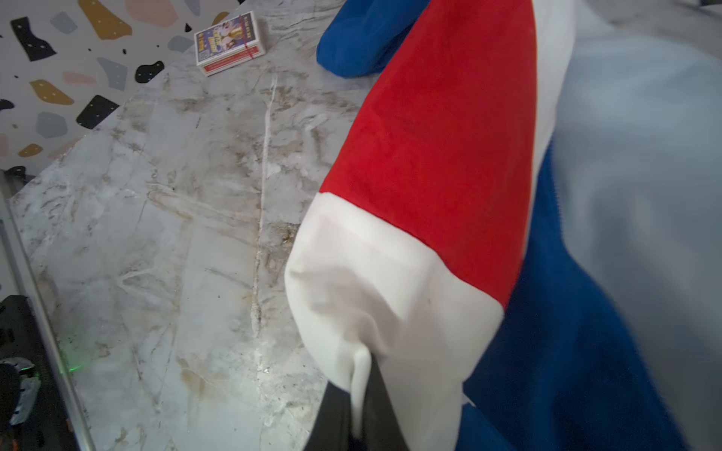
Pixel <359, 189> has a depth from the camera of 13.2 centimeters.
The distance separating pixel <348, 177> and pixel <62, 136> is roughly 52.4 centimeters.
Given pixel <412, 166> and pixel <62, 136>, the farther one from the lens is pixel <62, 136>.
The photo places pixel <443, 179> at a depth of 14.1 centimeters.
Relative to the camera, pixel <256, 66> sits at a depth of 33.9 centimeters.
